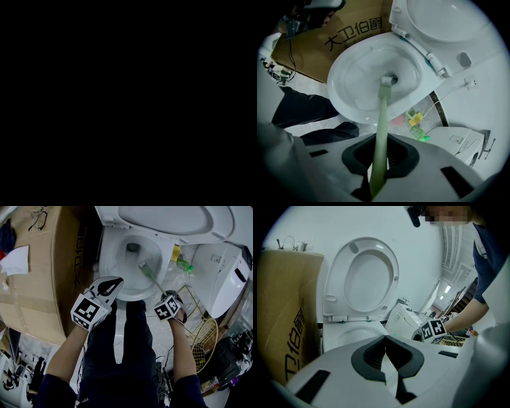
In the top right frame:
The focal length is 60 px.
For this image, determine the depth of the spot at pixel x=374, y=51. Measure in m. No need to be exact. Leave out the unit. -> 0.25
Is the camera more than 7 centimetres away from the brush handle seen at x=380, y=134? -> Yes
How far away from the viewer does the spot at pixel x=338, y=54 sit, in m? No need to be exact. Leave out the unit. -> 0.25
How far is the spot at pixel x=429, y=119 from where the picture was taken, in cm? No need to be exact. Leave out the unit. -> 54
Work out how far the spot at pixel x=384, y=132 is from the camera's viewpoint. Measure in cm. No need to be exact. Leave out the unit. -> 10
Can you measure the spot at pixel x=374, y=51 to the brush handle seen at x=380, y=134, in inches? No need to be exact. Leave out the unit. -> 14
